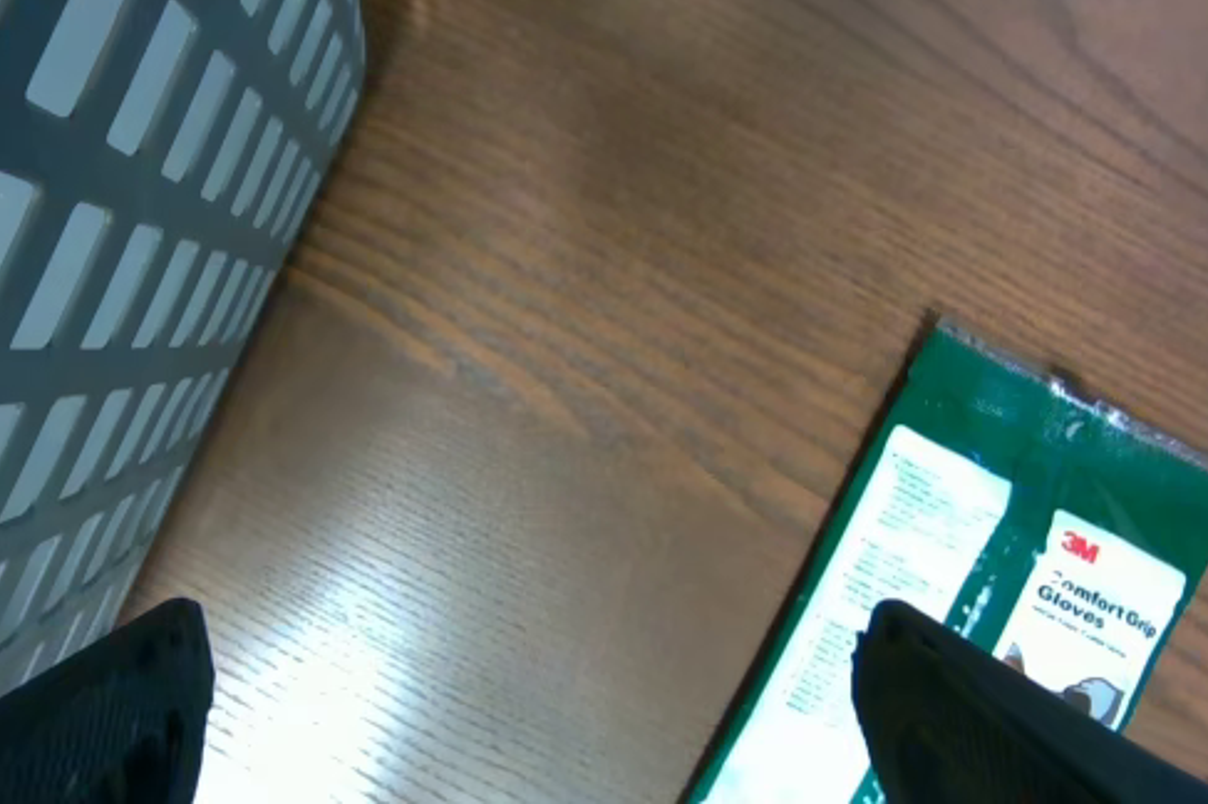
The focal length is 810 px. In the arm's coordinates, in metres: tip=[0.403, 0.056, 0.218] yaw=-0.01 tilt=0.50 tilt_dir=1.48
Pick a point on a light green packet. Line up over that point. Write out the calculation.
Light green packet: at (1030, 517)
Spot straight below the gripper: (506, 467)
Gap right in the image ≈ 0.206 m
Gap up in the image ≈ -0.017 m
Image right, in the arm's axes = (cos(yaw), sin(yaw)) = (cos(-0.01), sin(-0.01)) = (1.000, -0.010)
Image up, in the arm's axes = (-sin(yaw), cos(yaw)) = (0.010, 1.000)
Move = gap right × image right + gap up × image up = 0.206 × (1.000, -0.010) + (-0.017) × (0.010, 1.000) = (0.206, -0.019) m
Goal = tip + move = (0.403, 0.056) + (0.206, -0.019) = (0.609, 0.037) m
Length of the move = √(0.206² + (-0.019)²) = 0.207 m
Lined up before moving (within 0.02 m)? 0.207 ≥ 0.02, so no
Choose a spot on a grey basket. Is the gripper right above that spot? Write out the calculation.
Grey basket: at (48, 85)
Spot straight below the gripper: (506, 467)
Gap right in the image ≈ -0.066 m
Gap up in the image ≈ 0.070 m
Image right, in the arm's axes = (cos(yaw), sin(yaw)) = (cos(-0.01), sin(-0.01)) = (1.000, -0.010)
Image up, in the arm's axes = (-sin(yaw), cos(yaw)) = (0.010, 1.000)
Move = gap right × image right + gap up × image up = -0.066 × (1.000, -0.010) + 0.070 × (0.010, 1.000) = (-0.065, 0.071) m
Goal = tip + move = (0.403, 0.056) + (-0.065, 0.071) = (0.338, 0.127) m
Length of the move = √((-0.065)² + 0.071²) = 0.096 m
Lined up (within 0.02 m)? 0.096 ≥ 0.02, so no
